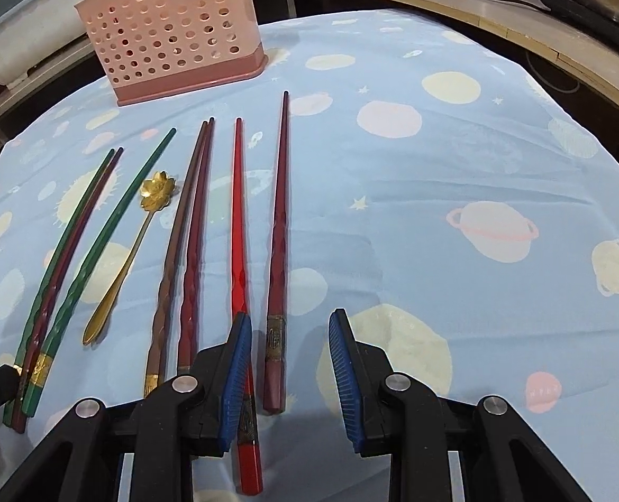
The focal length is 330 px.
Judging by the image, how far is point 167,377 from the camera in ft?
0.42

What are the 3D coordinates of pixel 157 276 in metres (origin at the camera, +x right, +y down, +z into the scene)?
(-0.081, 0.014, 0.162)

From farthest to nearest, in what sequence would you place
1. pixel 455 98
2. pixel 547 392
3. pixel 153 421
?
pixel 455 98, pixel 547 392, pixel 153 421

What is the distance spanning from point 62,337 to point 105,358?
0.131 ft

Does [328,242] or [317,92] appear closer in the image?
[328,242]

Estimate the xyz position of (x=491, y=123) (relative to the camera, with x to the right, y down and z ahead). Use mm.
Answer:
(137, -93, 204)

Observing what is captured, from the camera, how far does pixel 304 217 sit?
6.80 inches

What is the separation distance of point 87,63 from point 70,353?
0.63 meters

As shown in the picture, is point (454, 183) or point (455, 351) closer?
point (455, 351)

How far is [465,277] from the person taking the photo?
140mm

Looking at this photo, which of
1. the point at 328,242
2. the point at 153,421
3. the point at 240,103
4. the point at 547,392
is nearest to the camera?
the point at 153,421

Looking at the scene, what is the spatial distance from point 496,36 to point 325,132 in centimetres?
30.9

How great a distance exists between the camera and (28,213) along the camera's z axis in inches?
8.75

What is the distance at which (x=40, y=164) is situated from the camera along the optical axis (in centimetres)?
27.6

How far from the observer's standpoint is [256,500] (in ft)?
0.31

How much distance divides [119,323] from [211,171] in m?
0.11

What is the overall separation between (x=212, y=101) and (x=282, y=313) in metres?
0.23

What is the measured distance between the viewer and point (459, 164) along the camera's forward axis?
0.600 ft

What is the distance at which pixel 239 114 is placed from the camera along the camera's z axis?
0.813ft

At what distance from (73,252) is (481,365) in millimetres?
245

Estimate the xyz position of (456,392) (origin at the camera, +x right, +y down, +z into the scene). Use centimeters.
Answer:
(5.8, 5.5, 11.1)

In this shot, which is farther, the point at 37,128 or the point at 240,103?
the point at 37,128

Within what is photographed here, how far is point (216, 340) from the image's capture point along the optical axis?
0.14m
